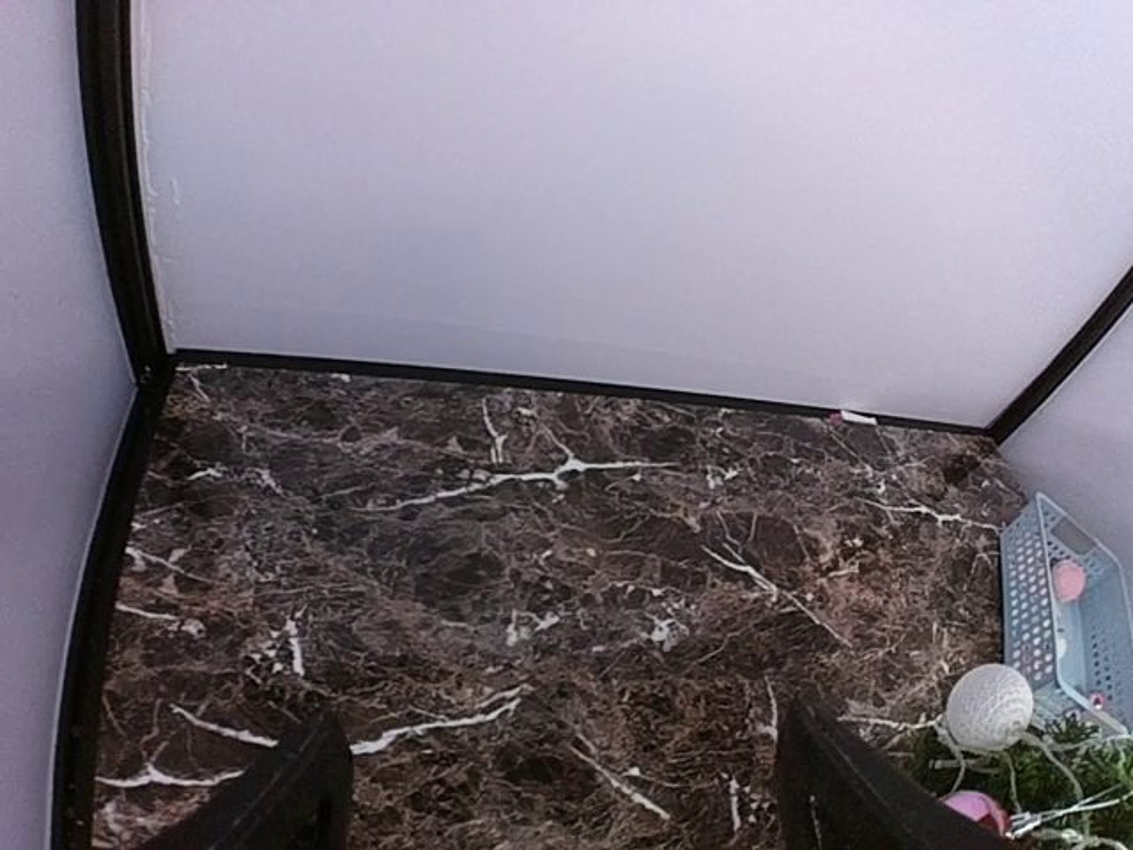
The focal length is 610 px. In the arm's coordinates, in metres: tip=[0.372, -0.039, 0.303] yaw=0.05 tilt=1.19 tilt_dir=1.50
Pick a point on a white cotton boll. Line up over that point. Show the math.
White cotton boll: at (988, 712)
Going straight down, the gripper lands at: (415, 842)
Gap right in the picture: about 0.253 m
Gap up in the picture: about 0.027 m
Picture right, in the arm's axes = (cos(yaw), sin(yaw)) = (cos(0.05), sin(0.05)) = (0.999, 0.050)
Picture up, in the arm's axes = (-sin(yaw), cos(yaw)) = (-0.050, 0.999)
Move = gap right * picture right + gap up * picture up = 0.253 * (0.999, 0.050) + 0.027 * (-0.050, 0.999) = (0.251, 0.040) m
New position = tip + move = (0.372, -0.039) + (0.251, 0.040) = (0.623, 0.001) m
Distance to move = sqrt(0.251^2 + 0.040^2) = 0.254 m
Lined up to begin with (within 0.02 m)? 0.254 >= 0.02, so no
